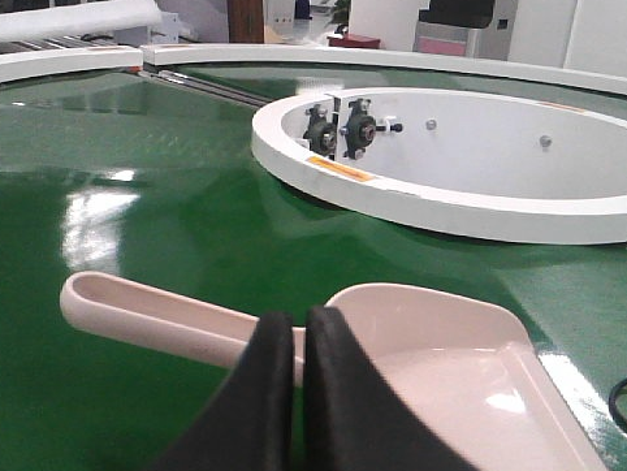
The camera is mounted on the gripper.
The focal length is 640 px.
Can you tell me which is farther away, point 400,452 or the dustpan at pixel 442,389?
the dustpan at pixel 442,389
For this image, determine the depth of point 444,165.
roughly 1.173 m
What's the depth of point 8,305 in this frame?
roughly 0.454 m
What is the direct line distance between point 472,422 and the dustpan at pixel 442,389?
roughly 0.029 m
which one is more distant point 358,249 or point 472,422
point 358,249
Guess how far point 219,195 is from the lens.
roughly 0.684 m
